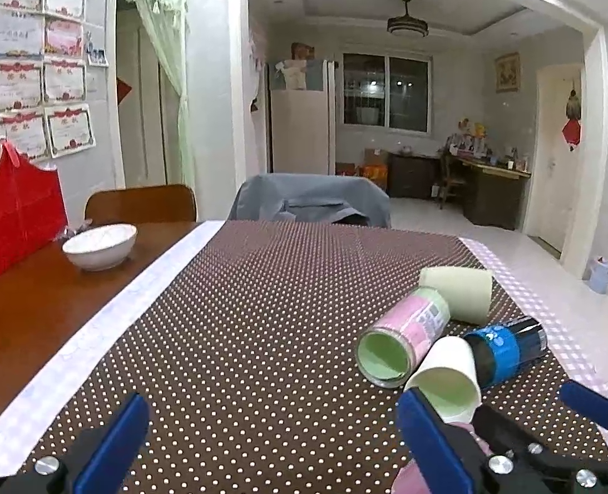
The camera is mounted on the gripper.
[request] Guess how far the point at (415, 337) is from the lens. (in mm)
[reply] About 328 millimetres from the camera.
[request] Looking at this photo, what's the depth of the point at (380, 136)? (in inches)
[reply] It's 198.0 inches away.
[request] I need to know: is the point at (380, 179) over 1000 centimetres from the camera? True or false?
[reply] False
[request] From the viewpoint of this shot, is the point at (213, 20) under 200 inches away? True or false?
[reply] True
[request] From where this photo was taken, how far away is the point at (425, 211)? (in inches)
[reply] I'd estimate 162.8 inches.
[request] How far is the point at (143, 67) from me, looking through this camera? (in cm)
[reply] Its depth is about 205.2 centimetres.
